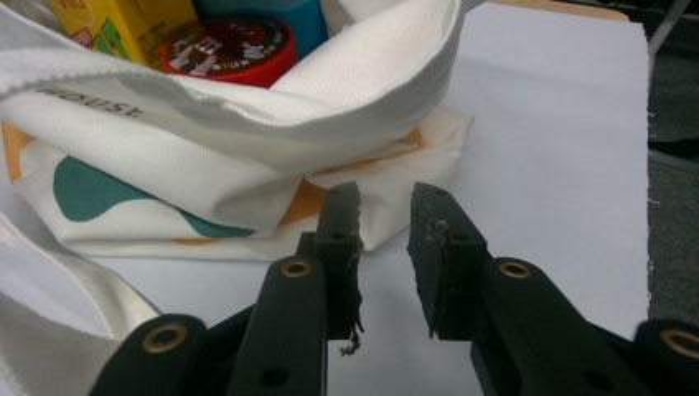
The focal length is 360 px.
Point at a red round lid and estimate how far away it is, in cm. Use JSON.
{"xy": [239, 51], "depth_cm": 16.4}
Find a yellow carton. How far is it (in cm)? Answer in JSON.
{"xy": [124, 28], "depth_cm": 16.6}
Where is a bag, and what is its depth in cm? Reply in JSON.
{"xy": [168, 165], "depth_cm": 12.8}
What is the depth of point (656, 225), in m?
0.911
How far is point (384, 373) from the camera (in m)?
0.144
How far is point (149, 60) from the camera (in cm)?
18.0
